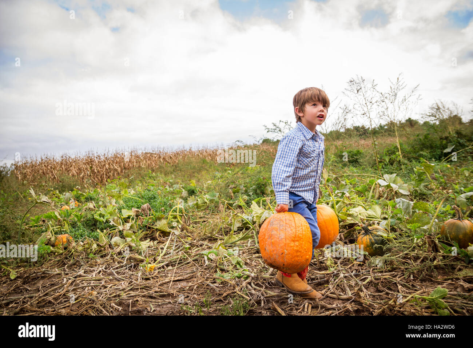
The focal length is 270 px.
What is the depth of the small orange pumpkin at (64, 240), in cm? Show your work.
Opposite edges: (54, 243), (73, 239)
Actual span ≈ 24.2 cm
Span in the image = √((73 − 54)² + (243 − 239)²) = 19 px
Distance = focal length × actual span ÷ span in the image = 270 × 24.2 ÷ 19 = 343.9 cm
